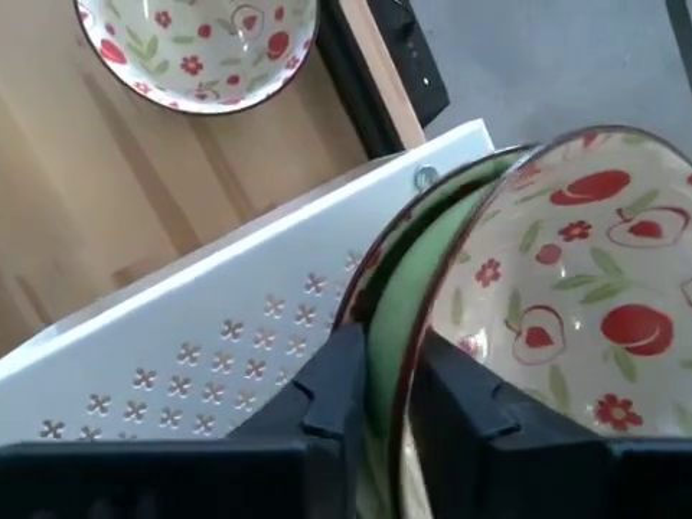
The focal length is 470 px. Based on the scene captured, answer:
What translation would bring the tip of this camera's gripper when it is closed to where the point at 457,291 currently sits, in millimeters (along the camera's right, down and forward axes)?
(23, -9, 28)

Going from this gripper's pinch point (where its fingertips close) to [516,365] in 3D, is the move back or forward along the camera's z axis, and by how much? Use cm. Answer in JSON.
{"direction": "forward", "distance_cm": 4.0}

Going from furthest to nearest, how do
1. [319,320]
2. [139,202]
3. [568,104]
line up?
[568,104]
[139,202]
[319,320]

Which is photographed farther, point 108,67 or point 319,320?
point 108,67

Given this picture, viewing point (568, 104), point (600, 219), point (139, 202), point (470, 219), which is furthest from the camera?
point (568, 104)

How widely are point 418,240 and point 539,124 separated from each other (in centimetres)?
136.1

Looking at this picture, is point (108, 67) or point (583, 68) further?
point (583, 68)

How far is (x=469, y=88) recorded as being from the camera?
124.0 centimetres

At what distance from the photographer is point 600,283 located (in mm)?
143

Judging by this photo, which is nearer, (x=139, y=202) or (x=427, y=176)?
(x=427, y=176)

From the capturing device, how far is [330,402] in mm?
67

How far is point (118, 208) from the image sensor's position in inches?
11.26

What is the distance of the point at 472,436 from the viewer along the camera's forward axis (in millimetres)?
63

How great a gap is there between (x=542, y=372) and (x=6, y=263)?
295 mm

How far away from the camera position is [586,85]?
4.377 ft

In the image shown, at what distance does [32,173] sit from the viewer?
0.273 m

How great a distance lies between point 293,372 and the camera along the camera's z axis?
16.4 cm

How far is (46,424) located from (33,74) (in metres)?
0.220

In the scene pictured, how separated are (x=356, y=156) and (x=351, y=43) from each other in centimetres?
7.1

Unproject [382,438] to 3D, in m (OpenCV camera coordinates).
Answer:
(0.007, 0.032, 0.083)

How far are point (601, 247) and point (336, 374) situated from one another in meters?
0.101

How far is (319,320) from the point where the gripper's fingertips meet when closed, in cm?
5.8

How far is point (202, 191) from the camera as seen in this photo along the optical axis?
297 mm

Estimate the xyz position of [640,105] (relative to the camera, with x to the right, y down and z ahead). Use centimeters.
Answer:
(88.0, -45.9, 138.9)

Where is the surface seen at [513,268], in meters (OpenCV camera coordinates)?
(0.051, 0.003, 0.143)

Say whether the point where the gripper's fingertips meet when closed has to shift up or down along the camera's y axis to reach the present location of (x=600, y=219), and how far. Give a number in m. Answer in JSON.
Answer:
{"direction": "up", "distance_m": 0.030}
